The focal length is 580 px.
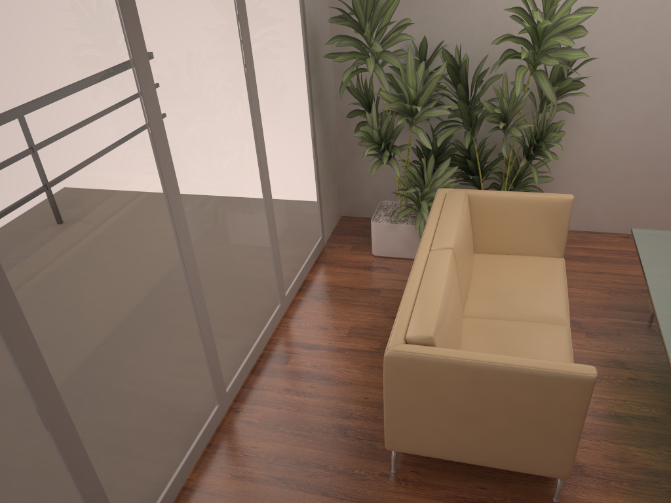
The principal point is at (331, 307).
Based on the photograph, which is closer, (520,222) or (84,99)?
(84,99)

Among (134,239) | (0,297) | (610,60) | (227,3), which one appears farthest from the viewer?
(610,60)

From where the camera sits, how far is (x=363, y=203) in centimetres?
531

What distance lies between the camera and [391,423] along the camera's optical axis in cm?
274

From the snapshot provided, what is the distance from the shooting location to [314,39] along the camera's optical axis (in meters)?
4.23

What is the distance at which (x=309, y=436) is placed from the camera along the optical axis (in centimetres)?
320

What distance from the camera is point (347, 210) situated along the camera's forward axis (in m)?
5.40

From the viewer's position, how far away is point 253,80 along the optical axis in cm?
327

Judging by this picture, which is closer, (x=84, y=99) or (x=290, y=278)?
(x=84, y=99)

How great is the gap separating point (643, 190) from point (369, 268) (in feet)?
7.37

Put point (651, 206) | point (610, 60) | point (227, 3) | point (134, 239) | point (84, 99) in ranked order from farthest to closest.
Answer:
1. point (651, 206)
2. point (610, 60)
3. point (227, 3)
4. point (134, 239)
5. point (84, 99)

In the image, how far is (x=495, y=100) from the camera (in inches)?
157

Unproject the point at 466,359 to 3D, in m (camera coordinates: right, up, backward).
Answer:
(0.57, -0.22, -2.43)

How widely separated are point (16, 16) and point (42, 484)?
59.0 inches

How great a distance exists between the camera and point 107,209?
2.18m

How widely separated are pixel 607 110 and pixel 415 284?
2546 millimetres

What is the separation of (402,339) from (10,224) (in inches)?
61.8

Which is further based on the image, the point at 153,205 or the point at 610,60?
the point at 610,60

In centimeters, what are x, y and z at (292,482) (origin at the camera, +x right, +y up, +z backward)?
(-20, -89, -295)

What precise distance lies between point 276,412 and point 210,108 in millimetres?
1698

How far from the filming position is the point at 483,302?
343 cm

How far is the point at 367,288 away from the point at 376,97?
5.29 feet

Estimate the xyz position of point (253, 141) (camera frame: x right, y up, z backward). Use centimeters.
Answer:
(-45, 97, -336)
